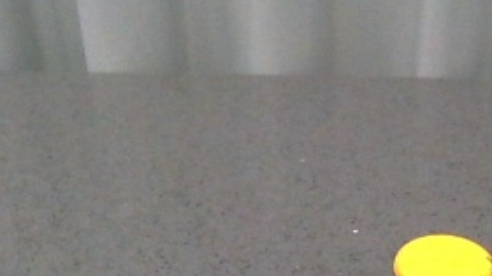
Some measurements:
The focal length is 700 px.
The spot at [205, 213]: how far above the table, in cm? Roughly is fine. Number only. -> 0
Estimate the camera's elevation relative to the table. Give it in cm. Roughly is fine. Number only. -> 22
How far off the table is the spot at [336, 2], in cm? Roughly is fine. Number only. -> 7
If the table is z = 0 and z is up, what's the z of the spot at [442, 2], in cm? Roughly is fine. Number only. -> 7
